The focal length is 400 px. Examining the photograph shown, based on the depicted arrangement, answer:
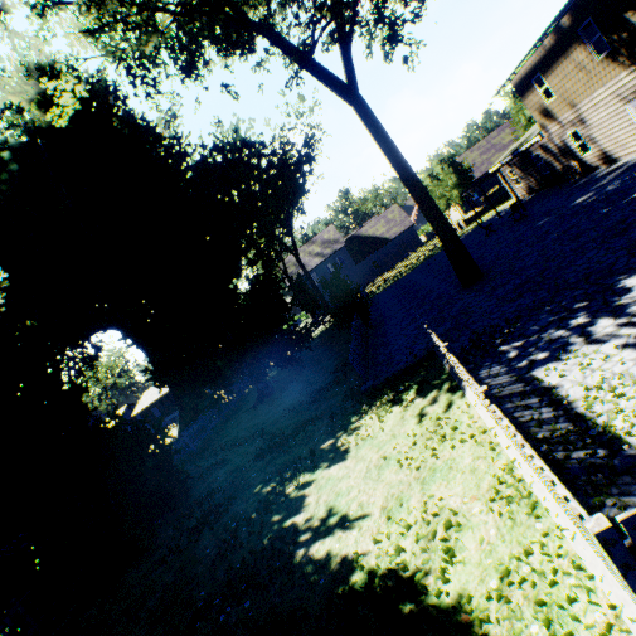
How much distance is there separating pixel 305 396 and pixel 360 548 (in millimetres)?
16299

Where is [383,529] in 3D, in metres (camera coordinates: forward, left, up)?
(5.95, -0.95, -3.13)

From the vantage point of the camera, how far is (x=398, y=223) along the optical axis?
6224 cm

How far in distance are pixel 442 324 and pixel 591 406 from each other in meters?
8.61

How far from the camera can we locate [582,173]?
74.0 feet

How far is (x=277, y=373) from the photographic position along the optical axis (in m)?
33.2

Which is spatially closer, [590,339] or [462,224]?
[590,339]

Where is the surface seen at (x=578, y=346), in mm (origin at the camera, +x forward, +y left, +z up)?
(7101, -4499, -513)

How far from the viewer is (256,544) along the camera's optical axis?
8.04 m

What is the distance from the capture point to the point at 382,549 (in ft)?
18.0

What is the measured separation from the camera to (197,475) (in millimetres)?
17233

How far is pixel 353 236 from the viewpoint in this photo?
66566 millimetres

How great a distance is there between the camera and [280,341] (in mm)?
29426

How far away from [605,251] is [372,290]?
32.6 m

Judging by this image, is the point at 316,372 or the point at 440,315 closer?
the point at 440,315

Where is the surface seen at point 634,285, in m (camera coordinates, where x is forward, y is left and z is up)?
(7.86, -6.01, 0.61)

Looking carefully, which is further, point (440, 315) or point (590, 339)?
point (440, 315)

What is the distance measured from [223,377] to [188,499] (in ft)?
32.9

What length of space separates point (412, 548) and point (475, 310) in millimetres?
9219

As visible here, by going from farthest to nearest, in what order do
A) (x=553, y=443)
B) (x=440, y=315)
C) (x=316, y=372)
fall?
(x=316, y=372) > (x=440, y=315) > (x=553, y=443)

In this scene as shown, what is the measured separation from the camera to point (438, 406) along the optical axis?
27.9 ft

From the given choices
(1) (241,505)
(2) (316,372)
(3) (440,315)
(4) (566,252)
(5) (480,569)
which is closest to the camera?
(5) (480,569)

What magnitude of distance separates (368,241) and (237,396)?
39040 mm
